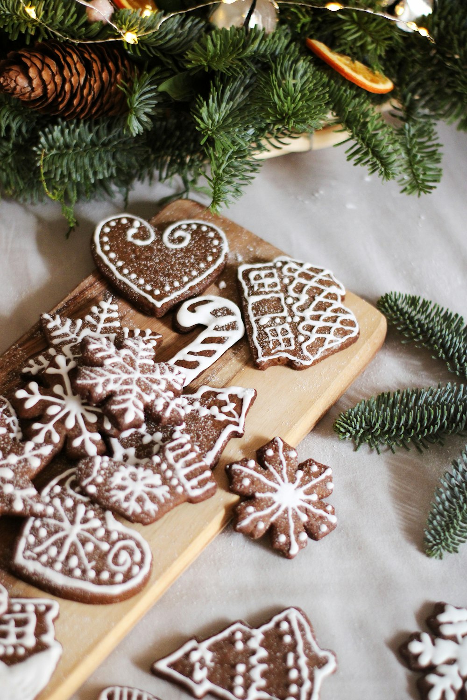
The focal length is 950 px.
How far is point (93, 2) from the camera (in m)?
0.557
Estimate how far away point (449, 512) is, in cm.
56.0
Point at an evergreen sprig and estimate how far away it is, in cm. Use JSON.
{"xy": [364, 130], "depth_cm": 59.7}
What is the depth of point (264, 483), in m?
0.551
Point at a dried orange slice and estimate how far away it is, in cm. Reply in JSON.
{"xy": [351, 68], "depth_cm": 60.5}
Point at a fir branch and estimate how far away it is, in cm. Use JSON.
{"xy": [88, 160], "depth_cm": 60.9}
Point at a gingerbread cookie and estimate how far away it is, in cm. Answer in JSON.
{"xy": [197, 425], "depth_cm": 55.8}
